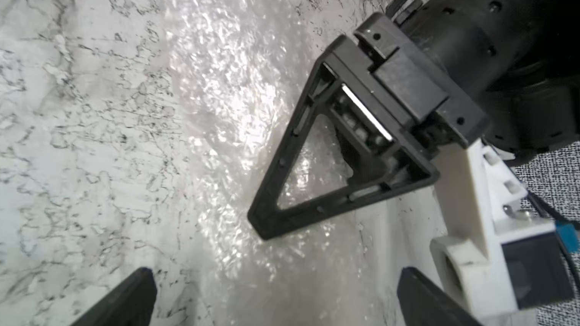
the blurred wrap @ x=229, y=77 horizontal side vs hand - left
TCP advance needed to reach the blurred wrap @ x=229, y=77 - 13.0 cm
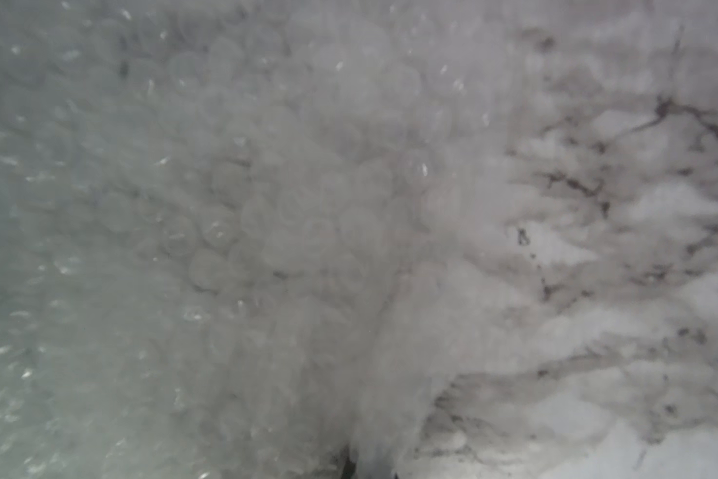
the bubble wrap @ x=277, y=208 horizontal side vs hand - left
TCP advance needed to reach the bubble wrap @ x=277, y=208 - 2.0 cm
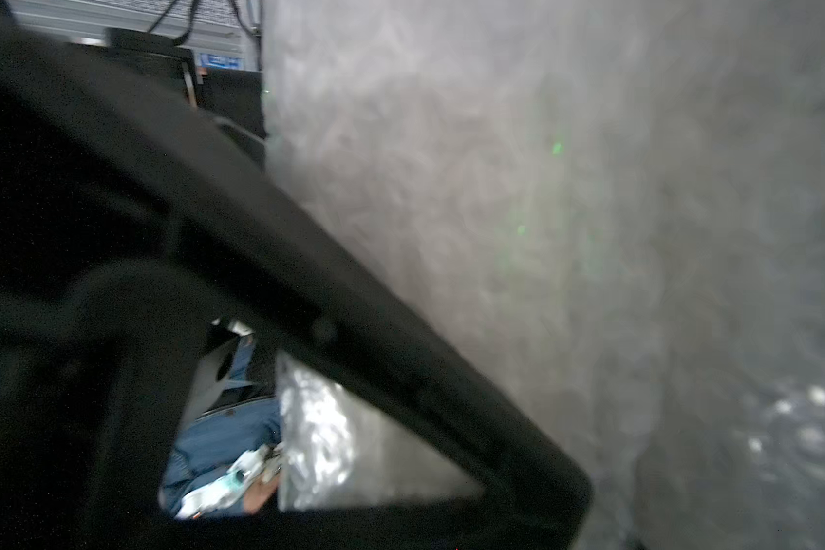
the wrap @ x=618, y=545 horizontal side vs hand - right
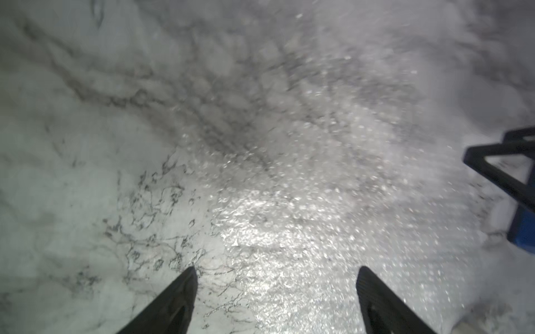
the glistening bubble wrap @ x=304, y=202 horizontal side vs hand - right
